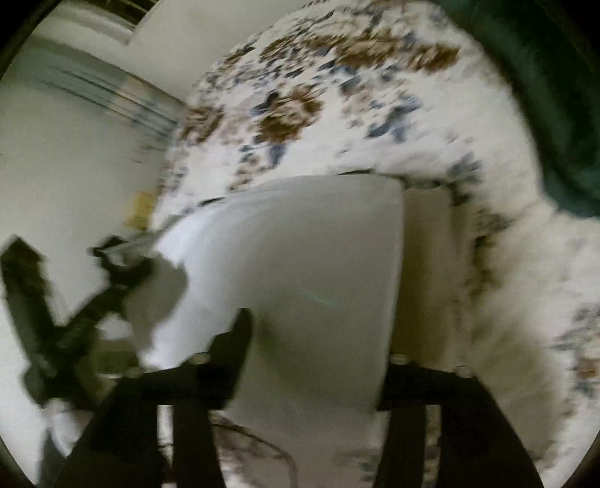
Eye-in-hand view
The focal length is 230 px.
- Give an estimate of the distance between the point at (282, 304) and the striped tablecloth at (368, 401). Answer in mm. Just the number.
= not visible
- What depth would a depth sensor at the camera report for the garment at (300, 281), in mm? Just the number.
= 125
